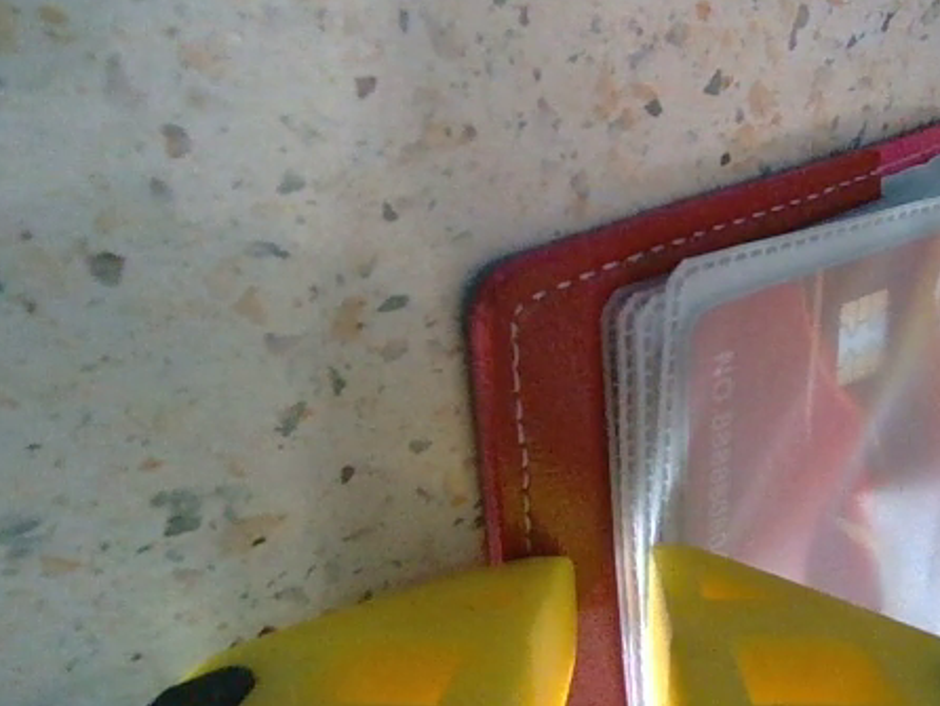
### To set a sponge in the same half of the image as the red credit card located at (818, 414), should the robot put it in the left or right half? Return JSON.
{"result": "right"}

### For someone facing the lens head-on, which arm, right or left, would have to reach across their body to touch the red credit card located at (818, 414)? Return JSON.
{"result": "right"}

